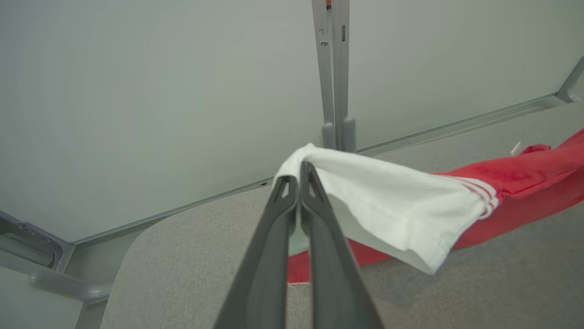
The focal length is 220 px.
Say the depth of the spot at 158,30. Around 43 cm.
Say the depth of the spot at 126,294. Around 31 cm.
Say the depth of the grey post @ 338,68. Around 57 cm.
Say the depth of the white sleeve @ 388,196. Around 12 cm.
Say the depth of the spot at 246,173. Around 75 cm.
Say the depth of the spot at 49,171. Around 57 cm.
